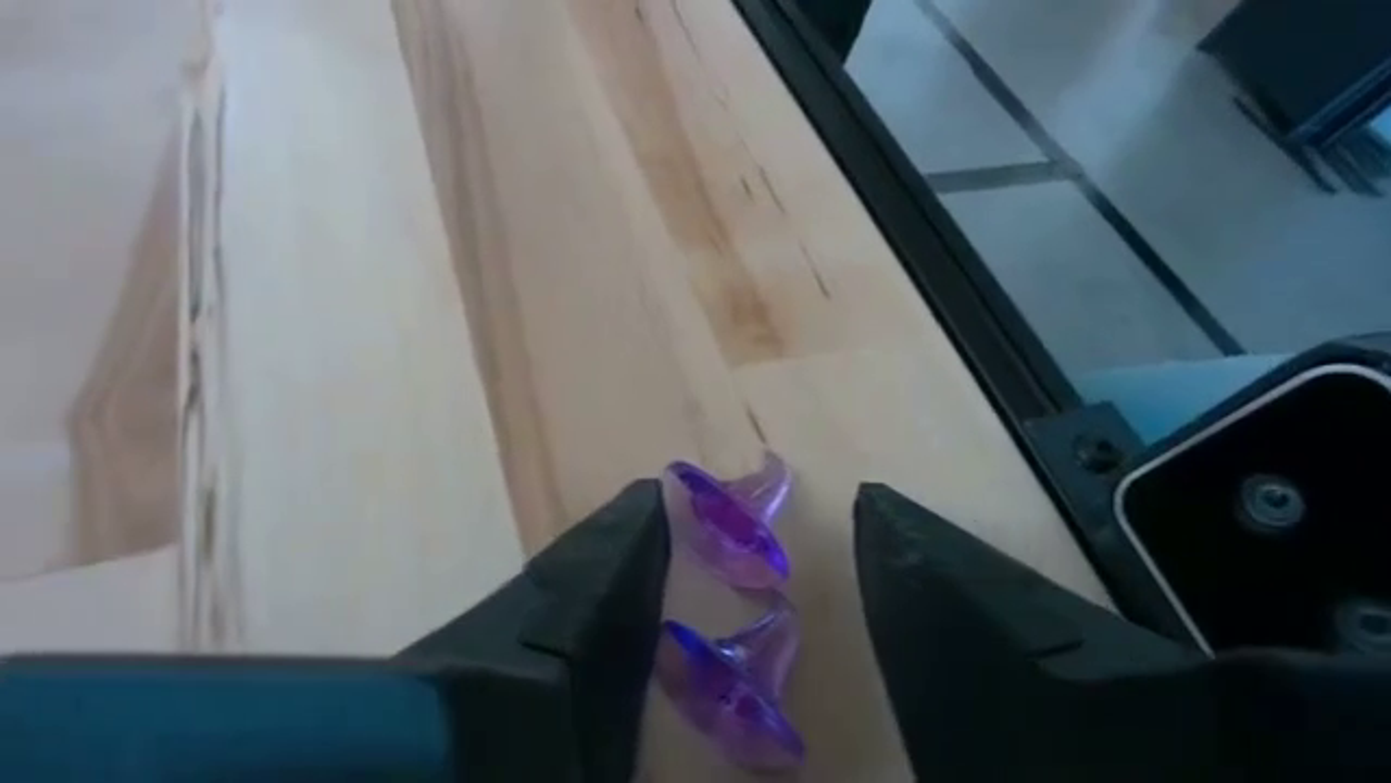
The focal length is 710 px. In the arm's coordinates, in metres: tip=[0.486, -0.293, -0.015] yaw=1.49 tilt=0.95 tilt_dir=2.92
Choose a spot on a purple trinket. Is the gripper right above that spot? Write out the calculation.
Purple trinket: at (729, 523)
Going straight down, the gripper lands at: (760, 527)
Error right in the picture ≈ -0.005 m
Error up in the picture ≈ 0.000 m
Picture right, in the arm's axes = (cos(yaw), sin(yaw)) = (cos(1.49), sin(1.49)) = (0.081, 0.997)
Picture up, in the arm's axes = (-sin(yaw), cos(yaw)) = (-0.997, 0.081)
Move = error right · picture right + error up · picture up = -0.005 · (0.081, 0.997) + 0.000 · (-0.997, 0.081) = (0.000, -0.005) m
Target = tip + move = (0.486, -0.293) + (0.000, -0.005) = (0.486, -0.298) m
Length of the move = √(0.000² + (-0.005)²) = 0.005 m
Lined up (within 0.02 m)? 0.005 < 0.02, so yes
